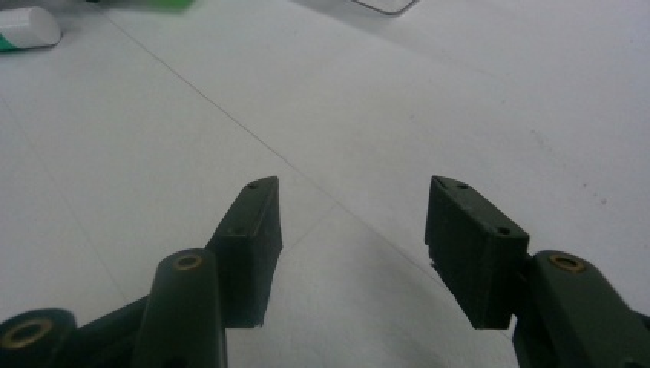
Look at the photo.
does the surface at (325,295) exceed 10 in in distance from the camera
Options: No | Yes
No
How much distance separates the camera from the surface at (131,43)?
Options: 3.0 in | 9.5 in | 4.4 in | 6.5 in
9.5 in
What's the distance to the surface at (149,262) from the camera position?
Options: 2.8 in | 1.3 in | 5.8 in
5.8 in
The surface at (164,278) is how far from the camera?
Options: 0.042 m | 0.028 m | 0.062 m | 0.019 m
0.062 m
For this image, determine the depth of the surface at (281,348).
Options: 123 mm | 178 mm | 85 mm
123 mm
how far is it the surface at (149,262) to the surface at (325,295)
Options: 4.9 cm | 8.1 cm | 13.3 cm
8.1 cm
